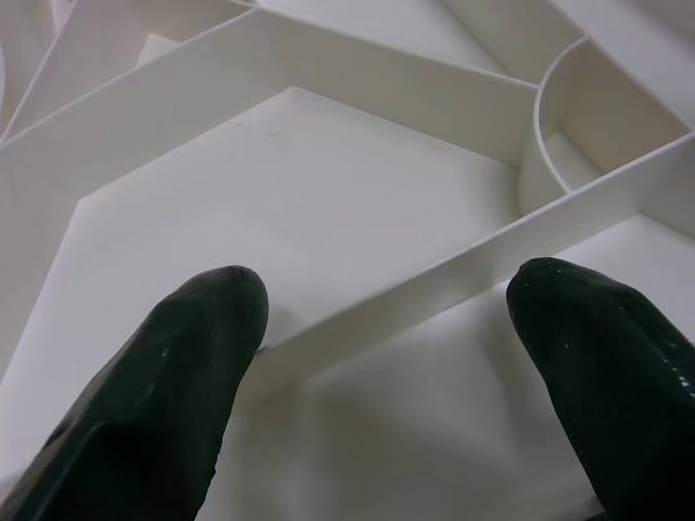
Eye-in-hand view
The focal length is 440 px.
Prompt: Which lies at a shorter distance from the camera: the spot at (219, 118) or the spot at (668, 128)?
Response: It's the spot at (668, 128).

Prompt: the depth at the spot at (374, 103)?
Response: Approximately 16.1 cm.

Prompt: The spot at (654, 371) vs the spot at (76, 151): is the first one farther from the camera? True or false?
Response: False.

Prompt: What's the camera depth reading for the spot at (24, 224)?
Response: Around 15.9 cm.

